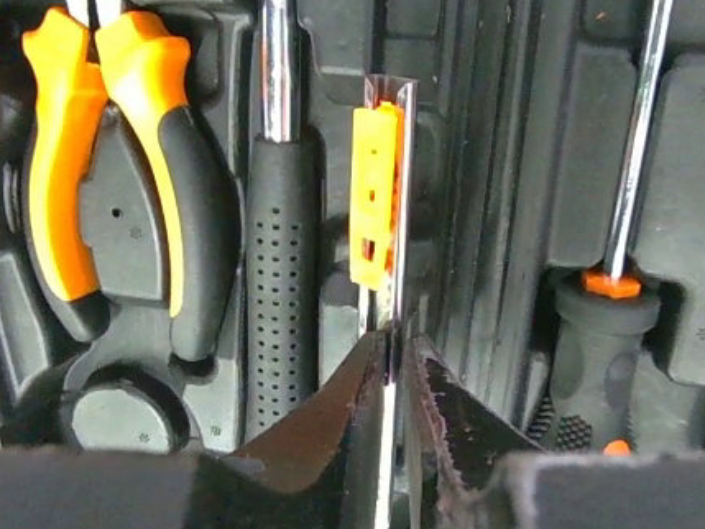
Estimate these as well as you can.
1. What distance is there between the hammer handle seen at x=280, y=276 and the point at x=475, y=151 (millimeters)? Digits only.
61
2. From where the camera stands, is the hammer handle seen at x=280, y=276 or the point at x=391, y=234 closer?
point at x=391, y=234
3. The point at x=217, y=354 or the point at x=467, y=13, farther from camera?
point at x=217, y=354
